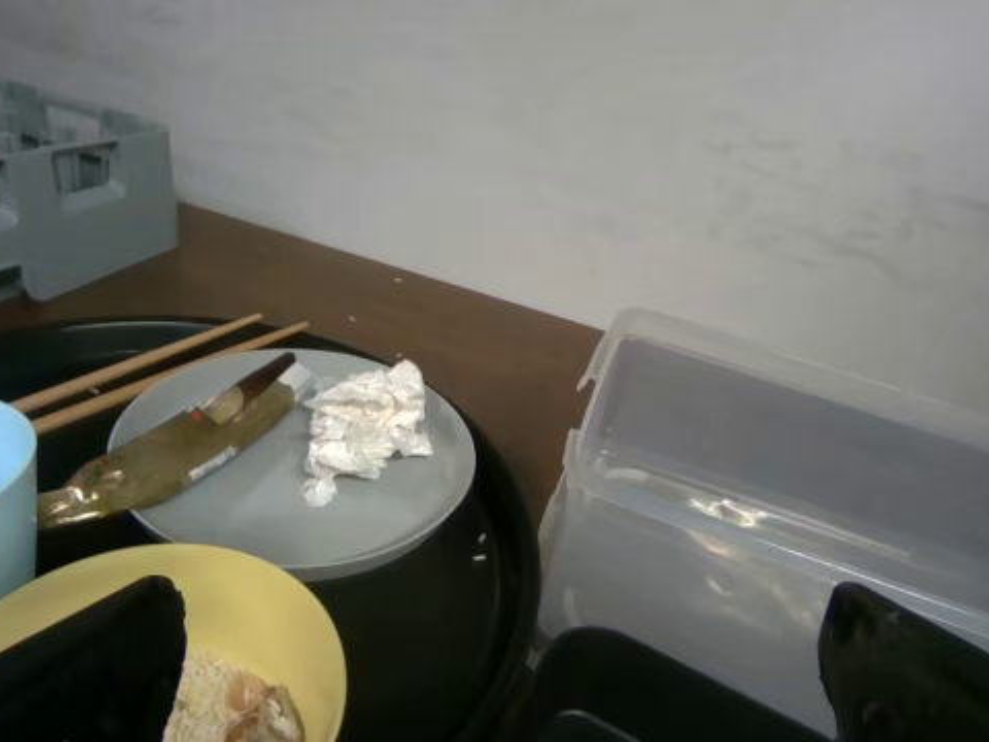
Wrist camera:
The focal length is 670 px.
**Question:** Is it true that advancing the gripper 10 cm would make its fingertips overshoot the pale grey plate seen at 242,512?
A. No
B. Yes
**Answer:** A.

**Question:** which way do i move the gripper sideways to get away from the pale grey plate seen at 242,512?
A. right
B. left
**Answer:** A.

**Question:** Does a forward translation of 10 cm carry the gripper's fingertips past the point level with the soft napkin seen at 369,411?
A. No
B. Yes
**Answer:** A.

**Question:** are the fingers sitting to the right of the soft napkin seen at 369,411?
A. No
B. Yes
**Answer:** B.

